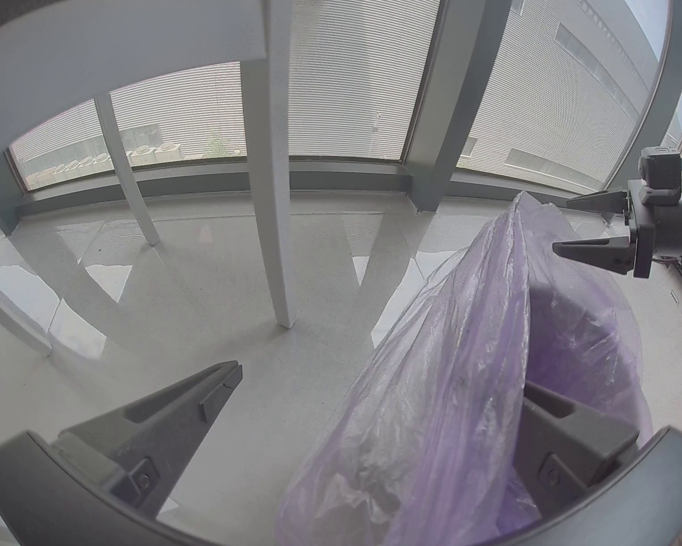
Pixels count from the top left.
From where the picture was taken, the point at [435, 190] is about 21.6 inches away.
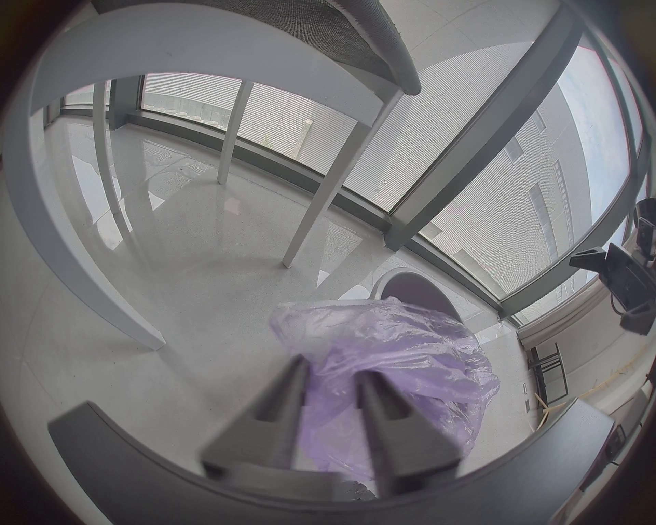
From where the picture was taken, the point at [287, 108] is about 19.6 inches away.
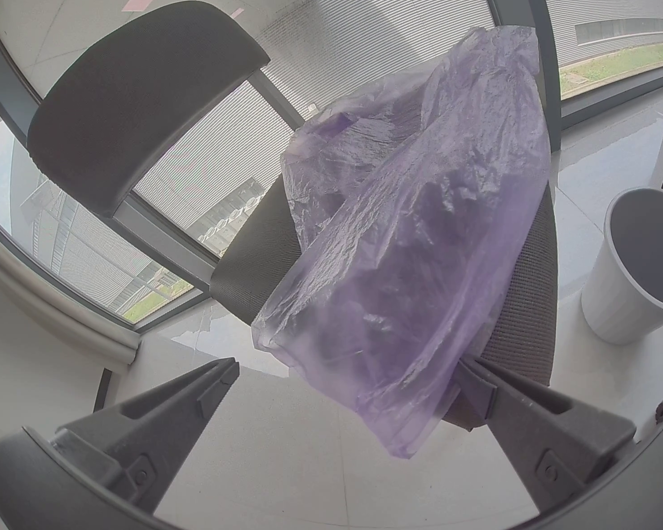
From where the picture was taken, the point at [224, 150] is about 25.8 inches away.
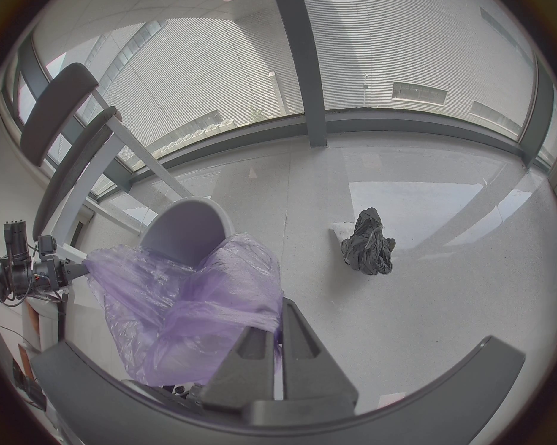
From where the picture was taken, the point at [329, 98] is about 18.8 inches away.
